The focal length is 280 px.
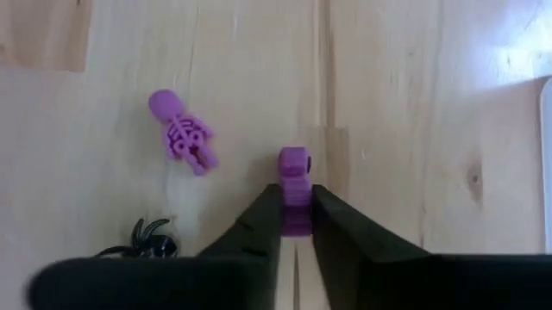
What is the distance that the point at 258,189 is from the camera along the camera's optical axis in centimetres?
11.3

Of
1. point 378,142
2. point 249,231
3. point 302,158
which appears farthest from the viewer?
point 378,142

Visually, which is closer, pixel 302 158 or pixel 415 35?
pixel 302 158

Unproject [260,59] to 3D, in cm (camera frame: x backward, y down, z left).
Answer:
(-12.0, -4.0, 0.5)

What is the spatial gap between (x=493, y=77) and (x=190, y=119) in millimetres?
143

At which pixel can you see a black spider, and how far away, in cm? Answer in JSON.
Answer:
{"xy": [147, 239], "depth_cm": 10.4}

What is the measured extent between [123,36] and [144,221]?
2.93 inches

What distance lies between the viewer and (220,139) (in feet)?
0.372

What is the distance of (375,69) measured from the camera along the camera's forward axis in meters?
0.127

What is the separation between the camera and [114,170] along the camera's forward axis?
0.106 m

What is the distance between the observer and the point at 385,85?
126 millimetres

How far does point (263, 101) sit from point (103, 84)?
6.3 cm

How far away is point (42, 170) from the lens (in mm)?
103

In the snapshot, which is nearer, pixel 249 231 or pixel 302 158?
pixel 249 231

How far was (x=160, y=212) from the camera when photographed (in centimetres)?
10.7

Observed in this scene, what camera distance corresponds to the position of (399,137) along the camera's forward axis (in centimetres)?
12.4

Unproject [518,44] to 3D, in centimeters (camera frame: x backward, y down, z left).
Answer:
(-13.9, -5.5, -12.3)

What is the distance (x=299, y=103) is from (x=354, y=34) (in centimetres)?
4.3
